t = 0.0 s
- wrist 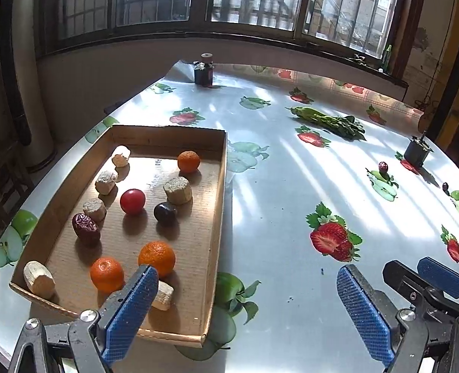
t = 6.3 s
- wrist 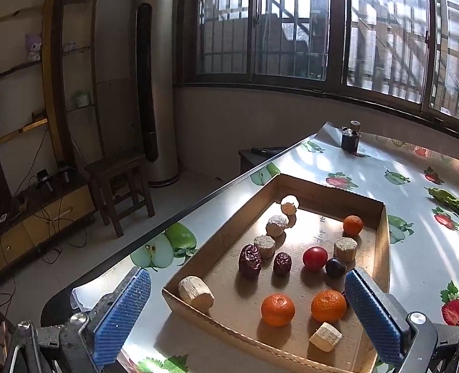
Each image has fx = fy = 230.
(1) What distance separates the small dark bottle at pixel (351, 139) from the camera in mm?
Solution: ~630 millimeters
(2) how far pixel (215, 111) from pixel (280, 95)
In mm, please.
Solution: ~573 millimeters
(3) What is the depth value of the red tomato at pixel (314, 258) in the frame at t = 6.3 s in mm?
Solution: ~247 millimeters
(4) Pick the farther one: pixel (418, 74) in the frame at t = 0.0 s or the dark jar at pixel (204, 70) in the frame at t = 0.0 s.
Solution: pixel (418, 74) in the frame at t = 0.0 s
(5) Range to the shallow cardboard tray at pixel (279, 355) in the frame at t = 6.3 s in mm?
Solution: ~138 millimeters
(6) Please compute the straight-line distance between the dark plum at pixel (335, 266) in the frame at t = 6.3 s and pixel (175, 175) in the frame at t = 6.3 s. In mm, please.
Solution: ~1977 millimeters
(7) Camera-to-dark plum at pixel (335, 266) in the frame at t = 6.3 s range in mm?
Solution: ~237 millimeters
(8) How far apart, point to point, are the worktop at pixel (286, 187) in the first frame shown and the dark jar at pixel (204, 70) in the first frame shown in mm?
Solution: ~479 millimeters
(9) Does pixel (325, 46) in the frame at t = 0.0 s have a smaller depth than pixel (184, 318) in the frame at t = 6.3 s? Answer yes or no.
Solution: no
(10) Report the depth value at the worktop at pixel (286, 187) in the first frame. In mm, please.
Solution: ~321 millimeters
